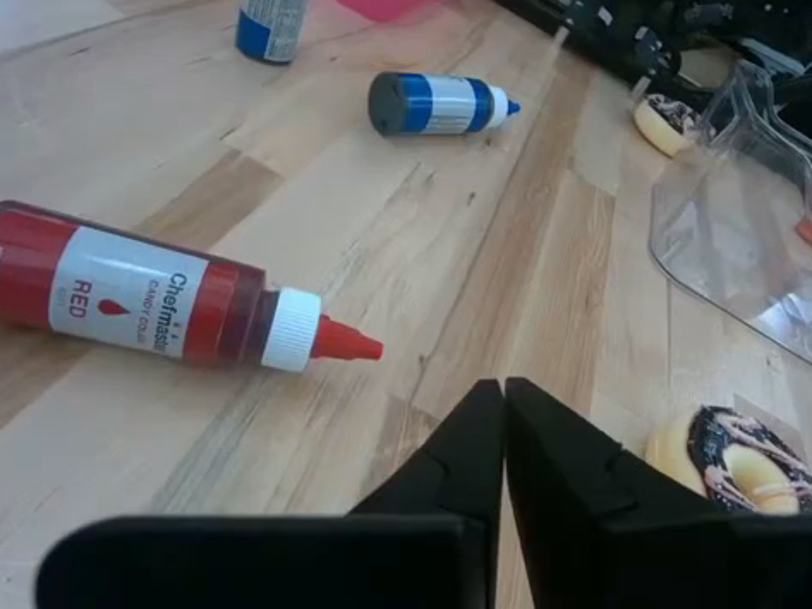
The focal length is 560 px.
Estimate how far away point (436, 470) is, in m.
0.068
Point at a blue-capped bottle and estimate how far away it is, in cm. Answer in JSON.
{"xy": [421, 103], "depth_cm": 32.1}
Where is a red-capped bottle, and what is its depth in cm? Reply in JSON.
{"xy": [66, 275], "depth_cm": 15.4}
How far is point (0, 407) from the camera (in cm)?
15.3
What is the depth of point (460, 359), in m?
0.240
